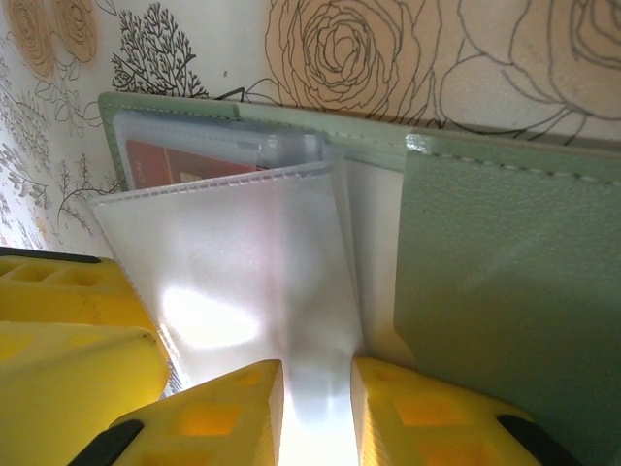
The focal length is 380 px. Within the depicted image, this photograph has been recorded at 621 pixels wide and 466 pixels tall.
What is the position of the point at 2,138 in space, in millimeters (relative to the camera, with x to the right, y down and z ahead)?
(-185, -56, 222)

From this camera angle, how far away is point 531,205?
0.175 feet

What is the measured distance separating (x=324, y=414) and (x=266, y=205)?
0.201 feet

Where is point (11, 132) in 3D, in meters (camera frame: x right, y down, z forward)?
(-0.168, -0.056, 0.209)

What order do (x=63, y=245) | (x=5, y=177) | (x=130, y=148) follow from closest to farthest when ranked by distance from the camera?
(x=130, y=148)
(x=63, y=245)
(x=5, y=177)

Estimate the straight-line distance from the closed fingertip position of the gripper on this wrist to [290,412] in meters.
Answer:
0.023

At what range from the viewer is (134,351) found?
0.080 meters

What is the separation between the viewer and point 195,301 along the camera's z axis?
10.6 cm

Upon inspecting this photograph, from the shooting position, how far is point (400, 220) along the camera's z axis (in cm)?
6.9

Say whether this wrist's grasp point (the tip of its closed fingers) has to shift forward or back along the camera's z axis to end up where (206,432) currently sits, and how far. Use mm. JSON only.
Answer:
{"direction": "back", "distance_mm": 29}

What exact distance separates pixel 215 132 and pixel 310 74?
24mm

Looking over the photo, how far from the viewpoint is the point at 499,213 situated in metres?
0.057

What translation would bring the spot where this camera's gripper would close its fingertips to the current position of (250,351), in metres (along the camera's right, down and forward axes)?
(-0.018, -0.003, 0.011)

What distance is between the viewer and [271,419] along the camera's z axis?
71 millimetres

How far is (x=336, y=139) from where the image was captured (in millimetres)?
72

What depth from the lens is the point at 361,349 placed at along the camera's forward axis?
3.53 inches

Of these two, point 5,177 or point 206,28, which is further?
point 5,177

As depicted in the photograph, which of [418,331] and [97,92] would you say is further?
[97,92]

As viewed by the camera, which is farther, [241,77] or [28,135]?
[28,135]

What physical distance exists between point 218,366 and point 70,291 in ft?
0.154

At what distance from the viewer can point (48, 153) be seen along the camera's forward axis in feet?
0.604

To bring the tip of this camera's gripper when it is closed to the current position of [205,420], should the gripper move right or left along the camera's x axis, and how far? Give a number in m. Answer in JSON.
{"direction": "left", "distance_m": 0.021}

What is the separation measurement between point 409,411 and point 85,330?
6.8cm

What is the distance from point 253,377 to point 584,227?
0.065 meters

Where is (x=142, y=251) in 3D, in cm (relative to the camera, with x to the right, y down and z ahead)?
(-4.7, 0.5, 10.3)

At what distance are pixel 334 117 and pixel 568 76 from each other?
0.123 ft

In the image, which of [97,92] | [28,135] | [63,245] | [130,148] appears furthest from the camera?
[63,245]
